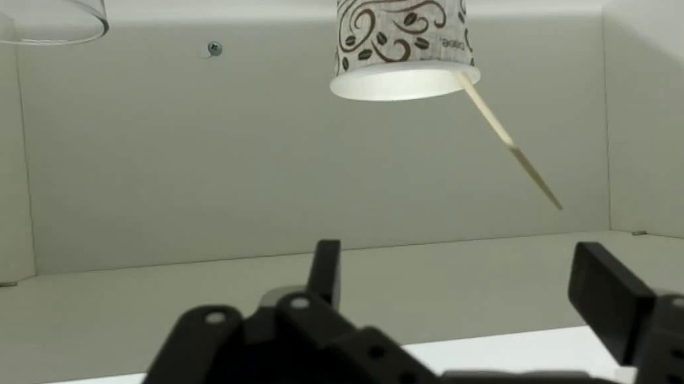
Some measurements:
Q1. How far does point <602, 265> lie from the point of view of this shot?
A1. Around 5.5 inches.

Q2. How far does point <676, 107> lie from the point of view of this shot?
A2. Around 15.9 inches.

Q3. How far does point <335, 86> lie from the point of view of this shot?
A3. Around 11.3 inches.

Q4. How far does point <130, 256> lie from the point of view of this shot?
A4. Around 18.2 inches.

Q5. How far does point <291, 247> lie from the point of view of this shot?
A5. Around 18.6 inches.

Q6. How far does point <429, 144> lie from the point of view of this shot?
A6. Around 19.0 inches.

